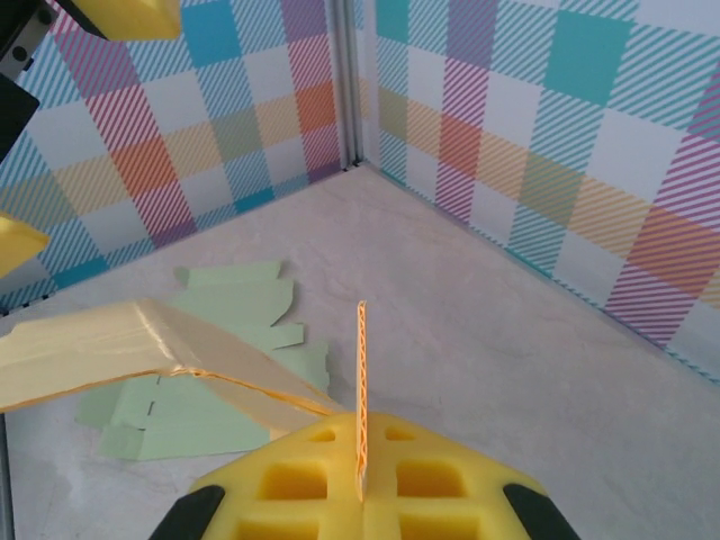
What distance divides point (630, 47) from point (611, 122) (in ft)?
0.257

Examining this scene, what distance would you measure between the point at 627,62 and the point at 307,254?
49.9cm

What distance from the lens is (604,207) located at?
1.829ft

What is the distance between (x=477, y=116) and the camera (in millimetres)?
666

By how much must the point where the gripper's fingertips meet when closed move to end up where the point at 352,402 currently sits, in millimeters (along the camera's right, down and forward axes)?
(-4, 123, 440)

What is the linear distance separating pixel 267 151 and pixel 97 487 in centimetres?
63.4

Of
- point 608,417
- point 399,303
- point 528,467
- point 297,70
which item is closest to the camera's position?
point 528,467

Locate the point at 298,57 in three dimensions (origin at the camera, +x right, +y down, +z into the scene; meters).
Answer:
(-0.104, -0.395, 0.814)

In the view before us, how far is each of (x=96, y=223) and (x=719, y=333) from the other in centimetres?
91.8

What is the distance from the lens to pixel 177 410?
540 mm

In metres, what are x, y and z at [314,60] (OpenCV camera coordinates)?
(-0.077, -0.401, 0.835)

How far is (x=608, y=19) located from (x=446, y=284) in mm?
374

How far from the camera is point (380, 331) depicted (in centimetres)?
61.0

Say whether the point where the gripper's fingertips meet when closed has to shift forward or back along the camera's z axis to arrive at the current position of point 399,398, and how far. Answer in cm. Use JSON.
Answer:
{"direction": "forward", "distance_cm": 43.9}

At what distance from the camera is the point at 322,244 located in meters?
0.758

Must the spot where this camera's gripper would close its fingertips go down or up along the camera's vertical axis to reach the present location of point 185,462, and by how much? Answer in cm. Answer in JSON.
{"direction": "down", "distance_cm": 17.9}

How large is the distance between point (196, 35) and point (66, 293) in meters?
0.462

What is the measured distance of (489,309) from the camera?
624mm

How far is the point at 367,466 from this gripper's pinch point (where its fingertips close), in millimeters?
26

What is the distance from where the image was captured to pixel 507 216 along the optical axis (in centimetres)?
70.4

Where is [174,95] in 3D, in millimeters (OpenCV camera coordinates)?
(-295, -290, 721)

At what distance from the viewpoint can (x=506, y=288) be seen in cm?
65.3

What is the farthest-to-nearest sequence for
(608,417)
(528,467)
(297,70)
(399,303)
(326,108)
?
1. (326,108)
2. (297,70)
3. (399,303)
4. (608,417)
5. (528,467)

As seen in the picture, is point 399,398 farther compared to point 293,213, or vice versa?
point 293,213

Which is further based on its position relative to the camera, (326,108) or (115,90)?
(326,108)

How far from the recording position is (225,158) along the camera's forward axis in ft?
2.743

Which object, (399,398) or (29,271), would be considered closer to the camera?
(399,398)
